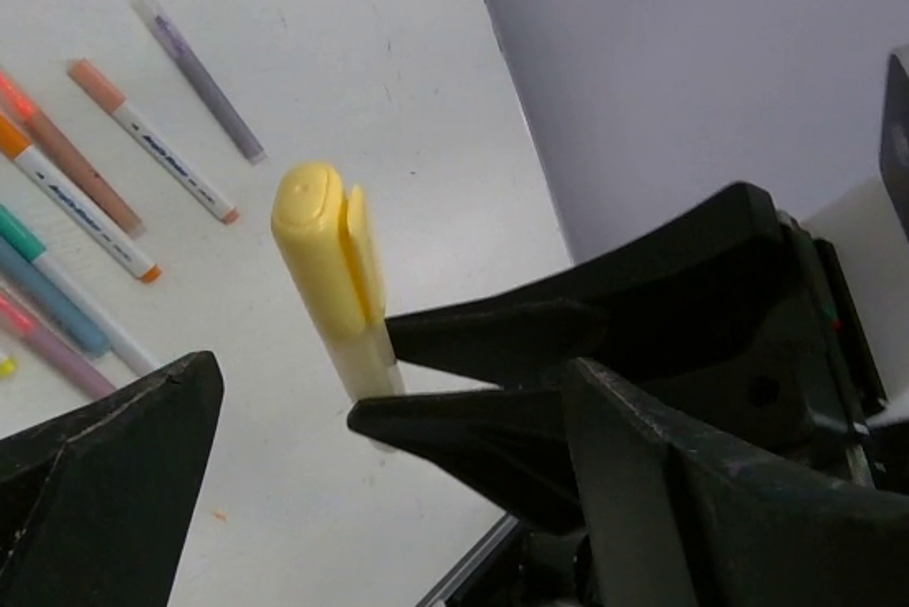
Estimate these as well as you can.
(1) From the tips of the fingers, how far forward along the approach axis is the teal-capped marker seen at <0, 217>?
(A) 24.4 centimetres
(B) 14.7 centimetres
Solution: (B) 14.7 centimetres
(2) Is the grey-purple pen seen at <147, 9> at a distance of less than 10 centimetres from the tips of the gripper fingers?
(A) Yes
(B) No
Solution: (B) No
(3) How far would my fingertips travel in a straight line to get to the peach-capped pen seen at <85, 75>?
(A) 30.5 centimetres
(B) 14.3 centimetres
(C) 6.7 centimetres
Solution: (A) 30.5 centimetres
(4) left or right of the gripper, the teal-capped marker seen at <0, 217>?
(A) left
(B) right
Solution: (A) left
